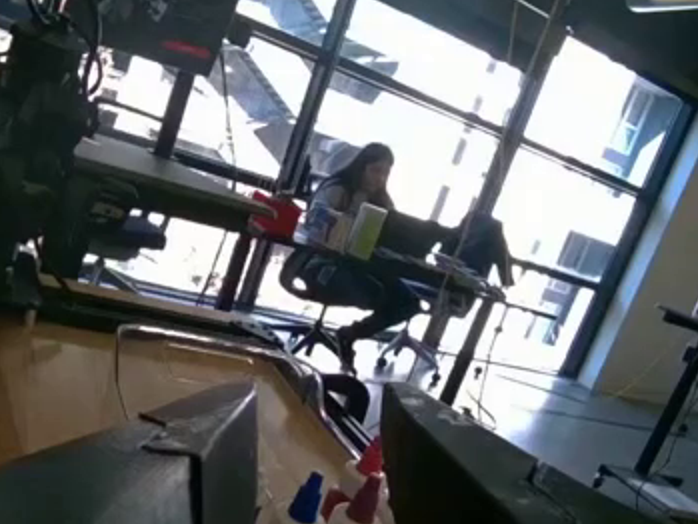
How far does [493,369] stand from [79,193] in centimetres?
443.4

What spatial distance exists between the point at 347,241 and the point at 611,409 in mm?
3173

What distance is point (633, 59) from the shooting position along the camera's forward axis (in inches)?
172.16

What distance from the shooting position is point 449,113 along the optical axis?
4.065m

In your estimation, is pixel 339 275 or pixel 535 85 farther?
pixel 535 85

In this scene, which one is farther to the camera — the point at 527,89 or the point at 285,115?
the point at 527,89

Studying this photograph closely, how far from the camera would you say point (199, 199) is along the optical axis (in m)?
1.181

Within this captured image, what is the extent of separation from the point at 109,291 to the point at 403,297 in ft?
8.192

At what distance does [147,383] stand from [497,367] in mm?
4351

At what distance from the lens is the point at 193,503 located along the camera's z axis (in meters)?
0.066

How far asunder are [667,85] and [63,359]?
4.680m

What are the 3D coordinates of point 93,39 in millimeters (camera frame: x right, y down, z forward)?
(-252, -220, 624)

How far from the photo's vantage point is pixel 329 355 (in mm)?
3736

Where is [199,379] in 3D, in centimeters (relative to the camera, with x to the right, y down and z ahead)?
(-16.7, 13.0, 70.5)

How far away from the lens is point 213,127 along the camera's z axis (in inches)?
136.18

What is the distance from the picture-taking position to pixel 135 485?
59 mm

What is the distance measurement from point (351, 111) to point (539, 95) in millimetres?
1263

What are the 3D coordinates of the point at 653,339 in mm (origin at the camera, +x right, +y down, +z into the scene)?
(2126, 553, 4873)

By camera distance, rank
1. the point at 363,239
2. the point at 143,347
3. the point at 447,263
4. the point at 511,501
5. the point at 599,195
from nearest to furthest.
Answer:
the point at 511,501, the point at 143,347, the point at 363,239, the point at 447,263, the point at 599,195

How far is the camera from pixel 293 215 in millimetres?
2655

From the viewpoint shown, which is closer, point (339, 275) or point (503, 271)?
point (339, 275)

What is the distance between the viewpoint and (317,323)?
3.704 metres

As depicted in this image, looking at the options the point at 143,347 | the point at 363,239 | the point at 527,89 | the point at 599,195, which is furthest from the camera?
the point at 599,195
